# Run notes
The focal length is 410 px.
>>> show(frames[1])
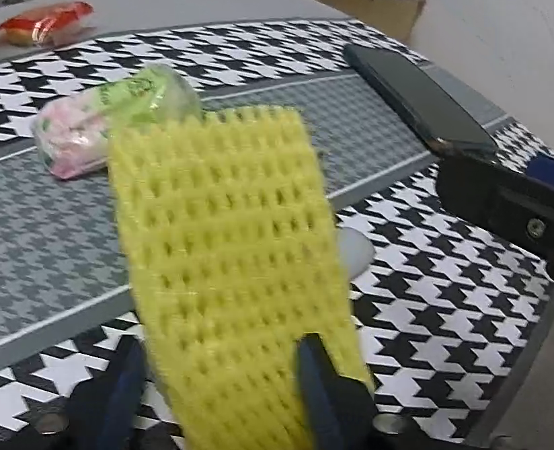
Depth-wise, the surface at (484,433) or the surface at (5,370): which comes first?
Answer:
surface at (5,370)
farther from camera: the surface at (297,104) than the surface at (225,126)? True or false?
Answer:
True.
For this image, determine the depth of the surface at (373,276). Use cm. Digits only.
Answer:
18.1
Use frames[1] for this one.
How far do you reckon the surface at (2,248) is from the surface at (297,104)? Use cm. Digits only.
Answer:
20.5
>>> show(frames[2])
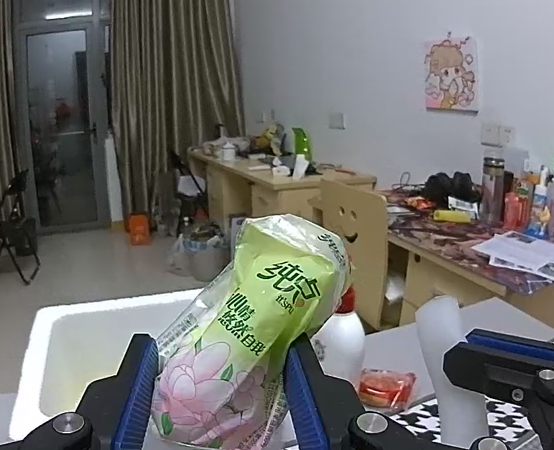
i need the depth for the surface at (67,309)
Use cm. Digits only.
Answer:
33.2
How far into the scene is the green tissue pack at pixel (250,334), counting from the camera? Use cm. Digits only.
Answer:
10.6
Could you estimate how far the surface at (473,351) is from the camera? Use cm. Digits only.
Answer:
14.5
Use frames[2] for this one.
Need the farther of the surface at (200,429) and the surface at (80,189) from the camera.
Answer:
surface at (80,189)
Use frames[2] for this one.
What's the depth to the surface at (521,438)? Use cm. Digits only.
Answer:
37.3
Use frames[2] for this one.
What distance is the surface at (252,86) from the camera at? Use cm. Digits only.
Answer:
349.8
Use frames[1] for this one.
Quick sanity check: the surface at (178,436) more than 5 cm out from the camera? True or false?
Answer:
True.
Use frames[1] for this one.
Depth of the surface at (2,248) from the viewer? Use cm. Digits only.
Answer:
14.2
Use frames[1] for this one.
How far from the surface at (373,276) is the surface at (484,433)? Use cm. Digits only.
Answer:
8.6
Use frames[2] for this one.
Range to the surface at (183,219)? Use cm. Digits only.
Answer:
313.3
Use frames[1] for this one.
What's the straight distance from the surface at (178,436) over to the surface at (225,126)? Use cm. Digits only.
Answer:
9.6
